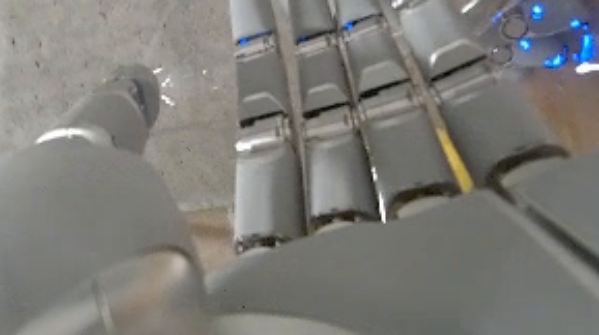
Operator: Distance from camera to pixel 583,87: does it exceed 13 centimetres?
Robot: yes
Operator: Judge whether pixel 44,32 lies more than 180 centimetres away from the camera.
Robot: no
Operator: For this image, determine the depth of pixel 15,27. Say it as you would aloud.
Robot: seventy-one centimetres
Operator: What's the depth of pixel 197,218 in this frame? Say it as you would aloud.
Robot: ninety centimetres
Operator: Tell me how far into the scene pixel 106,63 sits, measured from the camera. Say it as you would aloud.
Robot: seventy-seven centimetres
